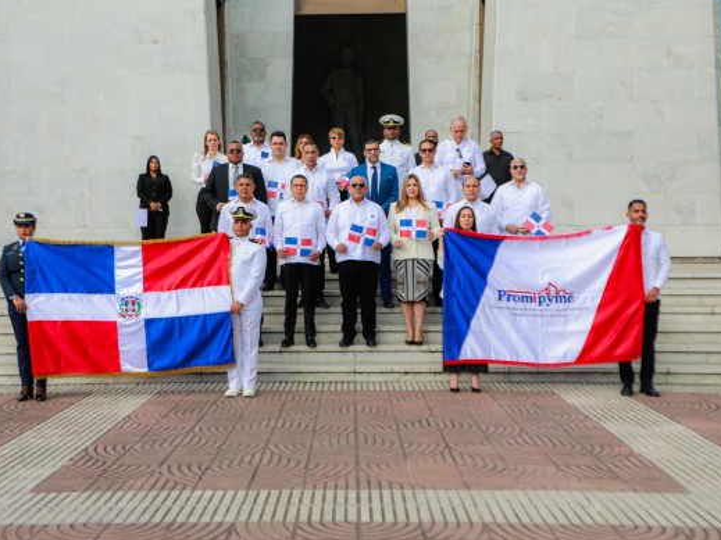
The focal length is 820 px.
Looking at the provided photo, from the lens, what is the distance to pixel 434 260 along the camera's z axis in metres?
9.91

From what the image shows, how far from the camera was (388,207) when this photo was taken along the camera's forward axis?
35.4ft

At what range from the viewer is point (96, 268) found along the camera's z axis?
9213 mm

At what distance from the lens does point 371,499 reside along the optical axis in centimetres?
520

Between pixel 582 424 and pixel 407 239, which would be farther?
pixel 407 239

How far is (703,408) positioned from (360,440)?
12.3 ft

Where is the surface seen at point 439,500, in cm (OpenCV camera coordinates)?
(50, 146, 517)

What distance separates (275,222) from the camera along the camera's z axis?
9.79m

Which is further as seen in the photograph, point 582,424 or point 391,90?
point 391,90

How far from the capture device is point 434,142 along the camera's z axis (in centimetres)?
1111

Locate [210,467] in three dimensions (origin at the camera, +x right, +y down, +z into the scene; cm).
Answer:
(-109, 144, 593)

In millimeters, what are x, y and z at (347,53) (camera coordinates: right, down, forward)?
(-294, -5082, 19090)

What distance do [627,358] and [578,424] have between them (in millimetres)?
1894

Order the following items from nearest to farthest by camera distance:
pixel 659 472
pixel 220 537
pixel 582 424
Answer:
pixel 220 537 < pixel 659 472 < pixel 582 424

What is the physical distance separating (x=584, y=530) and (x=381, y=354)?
17.2ft

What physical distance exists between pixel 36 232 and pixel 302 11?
314 inches

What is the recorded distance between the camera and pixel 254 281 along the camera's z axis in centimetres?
883

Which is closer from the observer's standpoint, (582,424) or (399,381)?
(582,424)

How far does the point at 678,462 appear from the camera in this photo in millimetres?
6138

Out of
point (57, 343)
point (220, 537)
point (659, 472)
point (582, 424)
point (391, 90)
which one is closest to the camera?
point (220, 537)

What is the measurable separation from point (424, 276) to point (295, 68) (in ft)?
36.6

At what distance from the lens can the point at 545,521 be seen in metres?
4.80

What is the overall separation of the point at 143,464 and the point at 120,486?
555 millimetres
